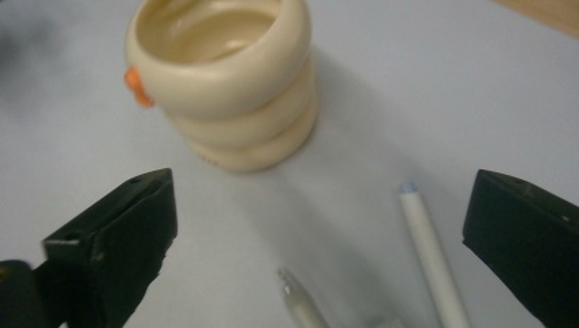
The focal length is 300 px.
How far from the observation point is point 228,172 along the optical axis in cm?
22.0

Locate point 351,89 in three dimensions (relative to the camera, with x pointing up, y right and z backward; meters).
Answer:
(0.059, 0.050, -0.238)

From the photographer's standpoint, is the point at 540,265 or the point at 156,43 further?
the point at 156,43

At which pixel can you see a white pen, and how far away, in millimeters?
[432, 253], 172 millimeters

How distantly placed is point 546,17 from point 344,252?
0.287 metres

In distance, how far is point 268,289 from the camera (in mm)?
181

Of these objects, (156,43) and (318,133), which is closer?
(156,43)

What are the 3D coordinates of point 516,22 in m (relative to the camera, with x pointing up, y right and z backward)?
(0.118, 0.190, -0.245)

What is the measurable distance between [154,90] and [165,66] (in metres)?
0.014

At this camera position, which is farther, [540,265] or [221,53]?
[221,53]

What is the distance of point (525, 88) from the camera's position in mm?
217

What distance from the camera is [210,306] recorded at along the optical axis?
181mm

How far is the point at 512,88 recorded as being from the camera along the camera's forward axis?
0.219 m

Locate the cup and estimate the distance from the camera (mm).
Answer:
[223,82], 136 mm

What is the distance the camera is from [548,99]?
21.1cm

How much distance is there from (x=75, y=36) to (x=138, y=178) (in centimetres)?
33.9

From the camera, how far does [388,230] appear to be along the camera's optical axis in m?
0.186

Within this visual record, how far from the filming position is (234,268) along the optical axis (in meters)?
0.189

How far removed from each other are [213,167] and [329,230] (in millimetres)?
98
